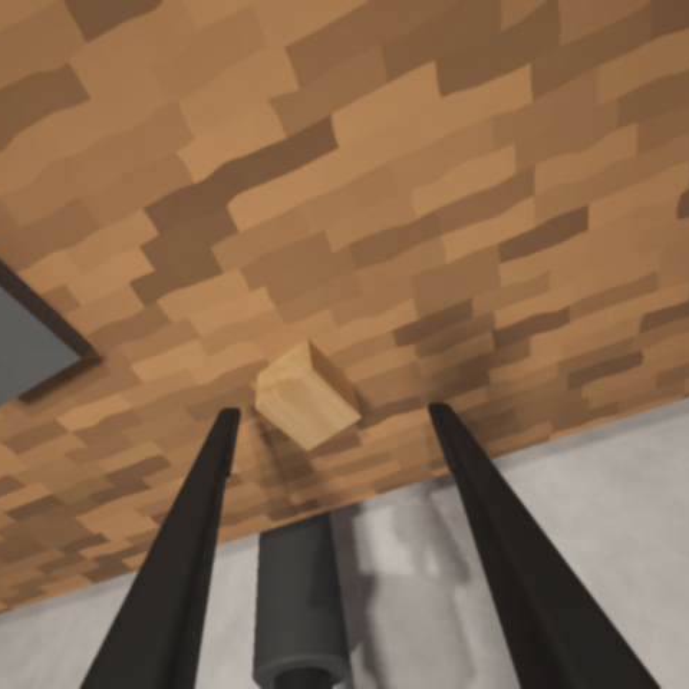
the block seen at (306, 396) distance from viewpoint: 13.5 cm
jaw tip to point (584, 98) distance: 13.6 cm
